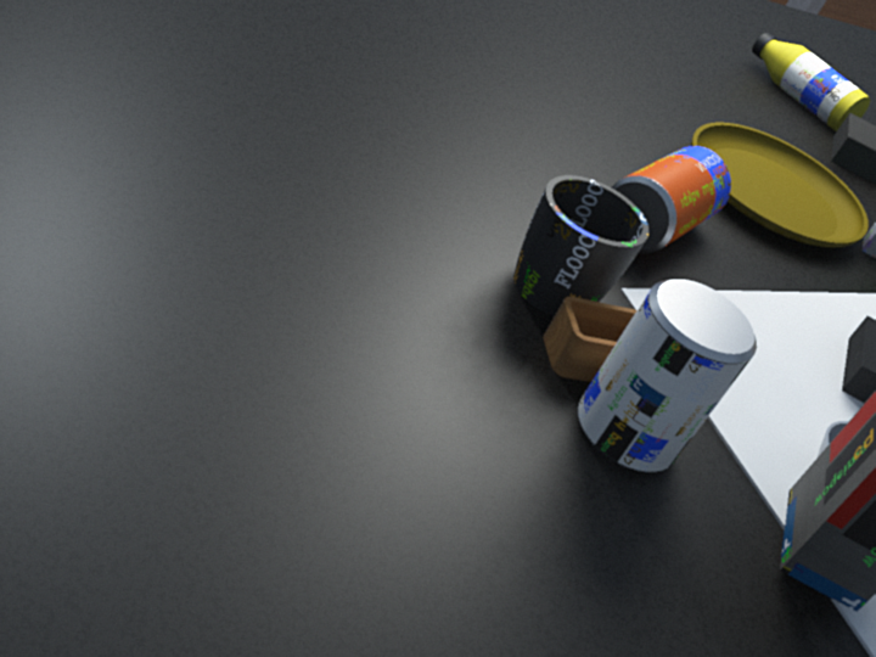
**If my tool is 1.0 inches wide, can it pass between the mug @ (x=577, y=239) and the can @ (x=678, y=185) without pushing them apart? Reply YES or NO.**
YES

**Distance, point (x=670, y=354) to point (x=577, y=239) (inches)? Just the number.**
5.4

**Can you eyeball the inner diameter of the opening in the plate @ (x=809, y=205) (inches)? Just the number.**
7.3

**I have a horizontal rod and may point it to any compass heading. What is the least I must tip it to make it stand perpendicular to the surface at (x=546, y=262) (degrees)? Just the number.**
6

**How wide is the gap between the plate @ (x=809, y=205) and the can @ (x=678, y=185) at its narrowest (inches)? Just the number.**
1.8

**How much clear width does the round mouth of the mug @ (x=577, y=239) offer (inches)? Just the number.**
2.8

